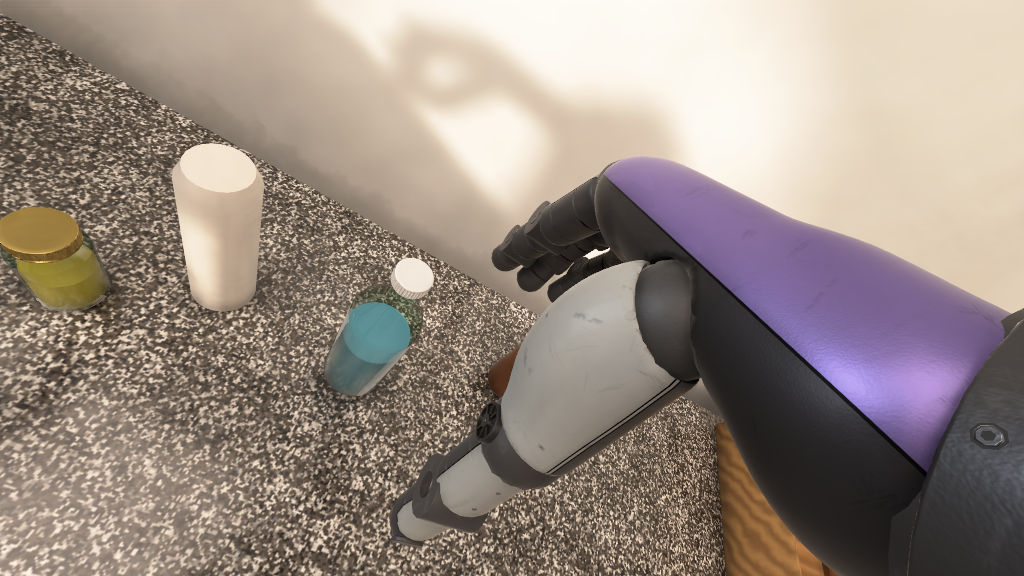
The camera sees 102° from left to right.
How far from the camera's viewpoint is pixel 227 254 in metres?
0.488

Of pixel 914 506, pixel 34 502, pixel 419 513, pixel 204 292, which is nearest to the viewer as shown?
pixel 914 506

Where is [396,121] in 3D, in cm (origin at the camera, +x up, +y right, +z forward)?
(29.2, -20.3, 72.7)

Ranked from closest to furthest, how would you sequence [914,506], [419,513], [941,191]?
1. [914,506]
2. [419,513]
3. [941,191]

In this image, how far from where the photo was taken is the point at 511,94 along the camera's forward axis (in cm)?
64.4

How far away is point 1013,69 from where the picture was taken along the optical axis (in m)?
0.483

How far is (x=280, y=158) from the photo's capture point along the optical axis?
85.8 cm

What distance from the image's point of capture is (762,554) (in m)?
0.778

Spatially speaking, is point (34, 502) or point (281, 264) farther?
point (281, 264)

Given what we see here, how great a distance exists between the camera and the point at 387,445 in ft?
2.044

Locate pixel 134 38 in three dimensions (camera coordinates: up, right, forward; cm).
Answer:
(43.7, -66.1, 72.6)

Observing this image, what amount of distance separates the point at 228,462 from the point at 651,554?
0.710 meters

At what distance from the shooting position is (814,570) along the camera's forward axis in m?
0.939

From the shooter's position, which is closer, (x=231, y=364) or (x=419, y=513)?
(x=419, y=513)

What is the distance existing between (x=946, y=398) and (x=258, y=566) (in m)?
0.641

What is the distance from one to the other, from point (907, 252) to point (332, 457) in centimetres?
96.0

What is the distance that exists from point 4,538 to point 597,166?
0.840m

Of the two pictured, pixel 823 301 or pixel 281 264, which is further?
pixel 281 264

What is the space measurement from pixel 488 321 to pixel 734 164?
1.654 ft

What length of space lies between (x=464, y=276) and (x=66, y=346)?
1.868 feet

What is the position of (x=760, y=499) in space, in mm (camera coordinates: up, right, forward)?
(-425, 499, 832)

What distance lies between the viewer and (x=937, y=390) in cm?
6.9

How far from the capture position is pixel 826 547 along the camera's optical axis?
8.7 cm
